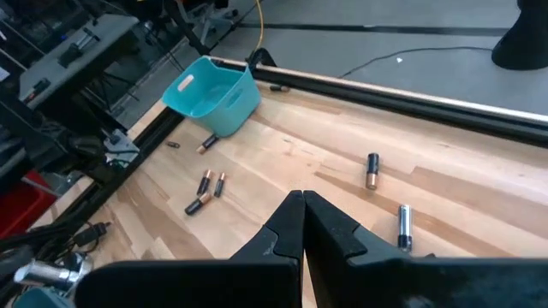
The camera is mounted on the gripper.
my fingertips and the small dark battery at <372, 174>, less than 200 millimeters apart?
no

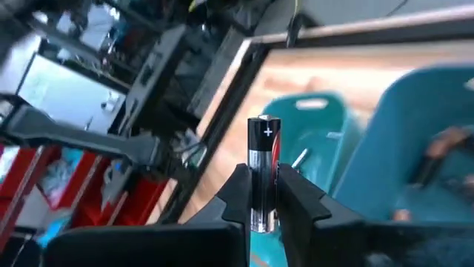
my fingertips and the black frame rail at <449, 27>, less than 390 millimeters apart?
yes

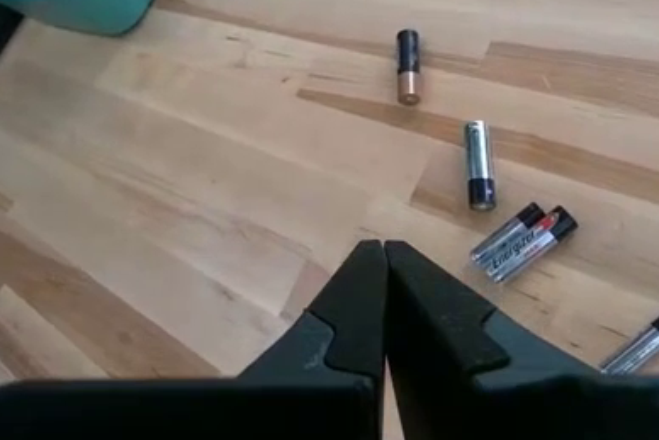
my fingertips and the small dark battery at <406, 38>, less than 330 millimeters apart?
yes

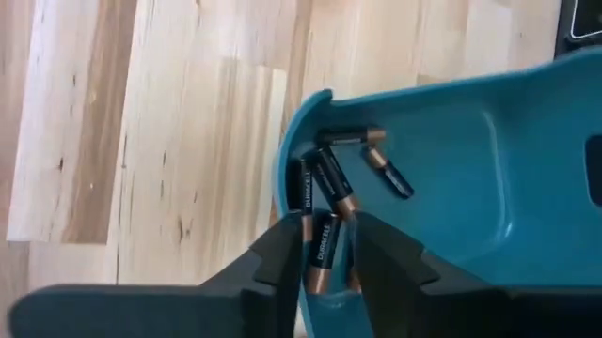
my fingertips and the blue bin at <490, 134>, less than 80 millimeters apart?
no

